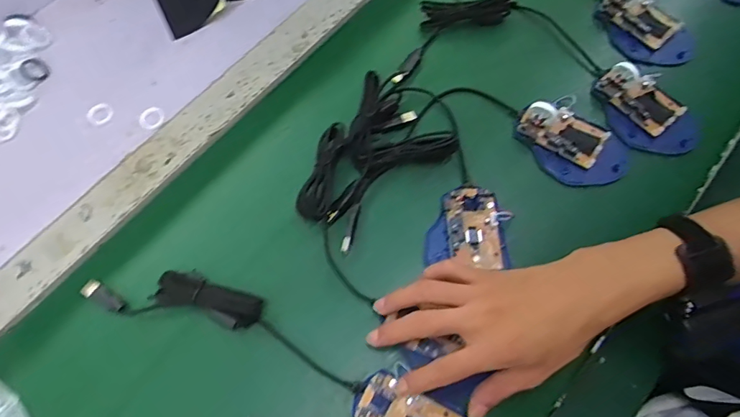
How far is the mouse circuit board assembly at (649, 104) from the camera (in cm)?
46.5
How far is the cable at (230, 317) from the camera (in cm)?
41.1
